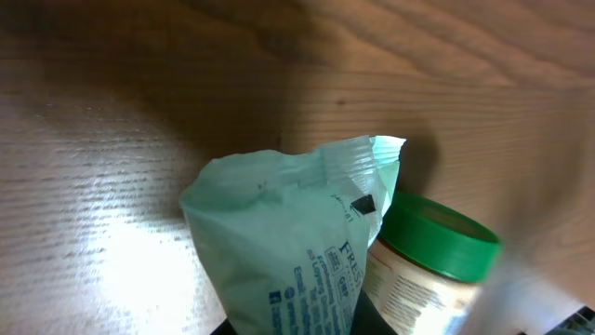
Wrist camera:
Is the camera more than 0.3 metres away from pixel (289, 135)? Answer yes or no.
no

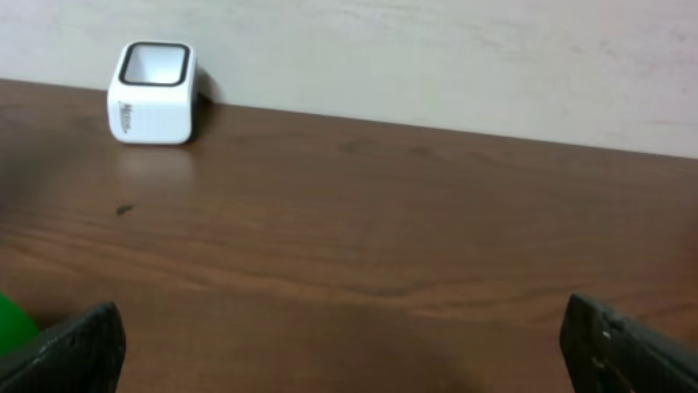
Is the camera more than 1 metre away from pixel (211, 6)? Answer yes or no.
no

